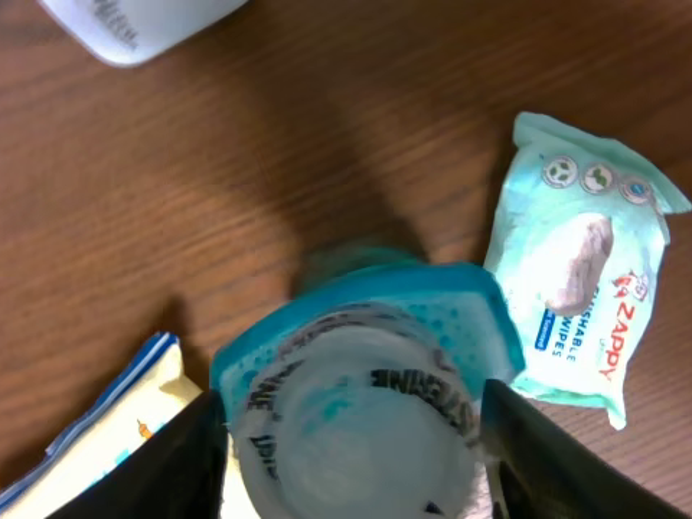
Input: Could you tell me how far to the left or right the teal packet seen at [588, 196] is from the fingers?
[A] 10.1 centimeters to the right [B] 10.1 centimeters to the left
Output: [A] 10.1 centimeters to the right
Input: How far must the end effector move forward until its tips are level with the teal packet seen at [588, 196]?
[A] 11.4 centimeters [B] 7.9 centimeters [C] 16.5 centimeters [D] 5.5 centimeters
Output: [A] 11.4 centimeters
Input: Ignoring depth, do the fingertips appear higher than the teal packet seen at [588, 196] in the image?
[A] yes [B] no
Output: [B] no
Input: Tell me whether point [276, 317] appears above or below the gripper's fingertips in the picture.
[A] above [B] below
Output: [A] above
